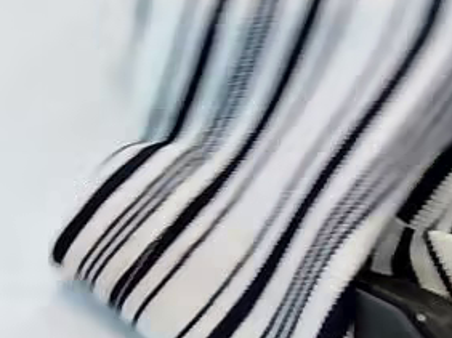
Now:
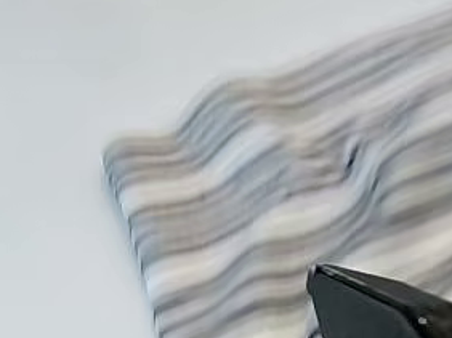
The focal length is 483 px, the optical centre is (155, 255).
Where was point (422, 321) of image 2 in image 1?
on the gripper
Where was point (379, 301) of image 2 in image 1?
on the gripper
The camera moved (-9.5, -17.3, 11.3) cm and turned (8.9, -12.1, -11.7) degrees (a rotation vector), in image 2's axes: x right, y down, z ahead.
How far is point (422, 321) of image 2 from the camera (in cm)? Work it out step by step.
Match in image 1: it moves with the camera, so can't triangulate
Depth ≈ 6.5 cm
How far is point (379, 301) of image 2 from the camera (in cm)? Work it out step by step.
Match in image 1: it moves with the camera, so can't triangulate
Depth ≈ 7.3 cm
